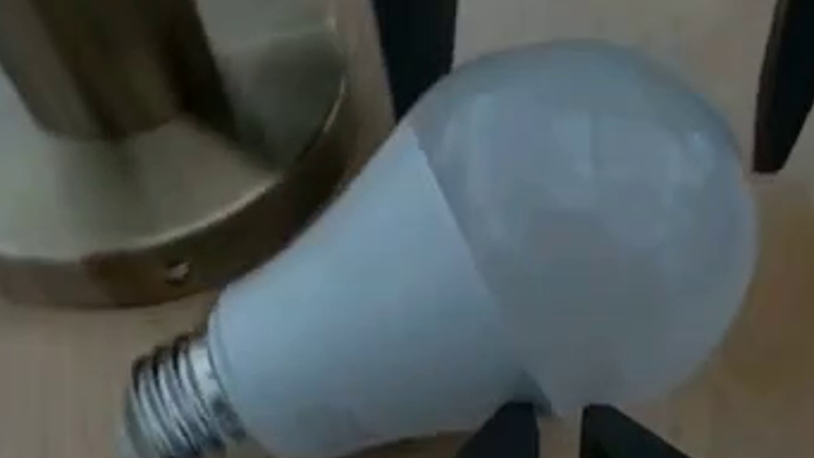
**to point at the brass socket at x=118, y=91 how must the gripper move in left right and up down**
Left by 8.2 cm, up by 4.2 cm.

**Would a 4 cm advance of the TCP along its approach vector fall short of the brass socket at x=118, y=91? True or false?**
True.

